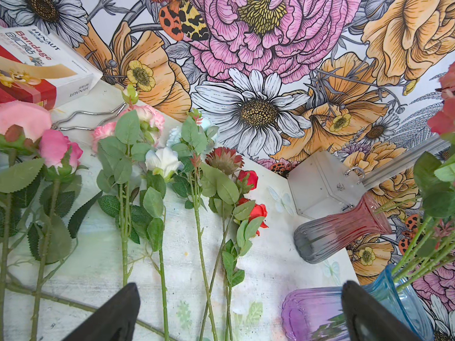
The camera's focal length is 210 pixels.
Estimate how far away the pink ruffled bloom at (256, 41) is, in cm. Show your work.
True size: about 30.4 cm
Opposite edges: (192, 41), (336, 41)
Apparent size = 336 - 192 = 144 px
Depth = focal length * true size / apparent size = 210 * 30.4 / 144 = 44.3 cm
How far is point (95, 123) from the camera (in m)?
0.37
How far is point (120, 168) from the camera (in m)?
0.32
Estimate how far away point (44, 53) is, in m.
0.32
